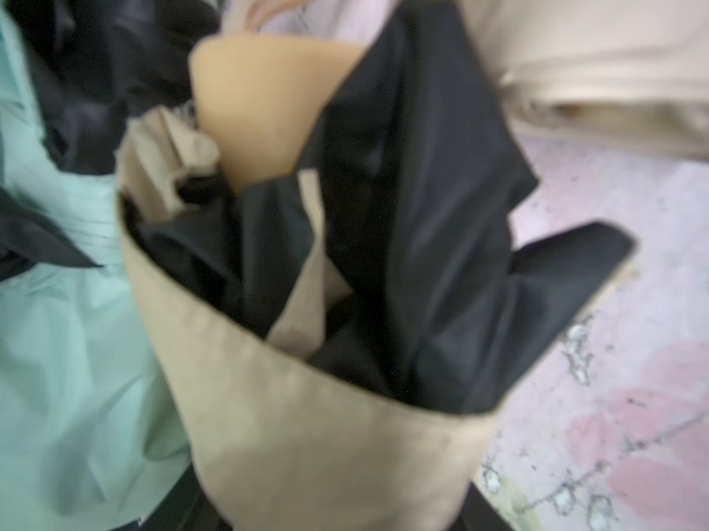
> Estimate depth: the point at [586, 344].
4 inches, roughly.
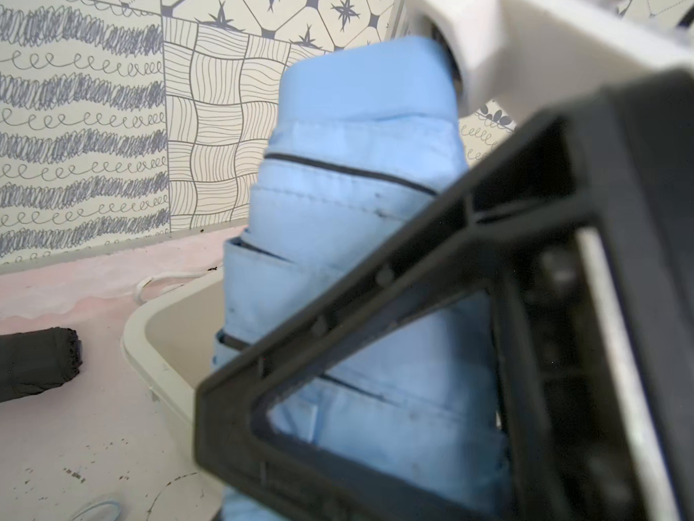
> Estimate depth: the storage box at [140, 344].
9 inches, roughly.
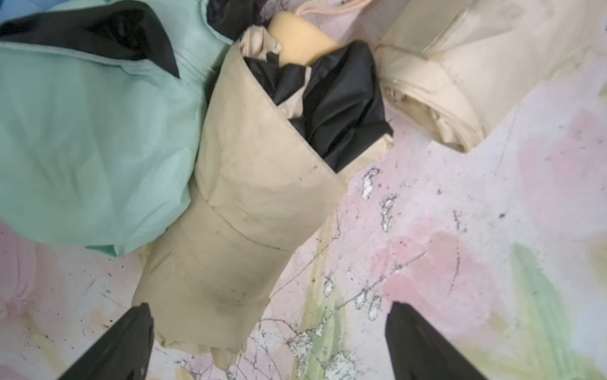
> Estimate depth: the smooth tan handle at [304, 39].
5 inches, roughly.
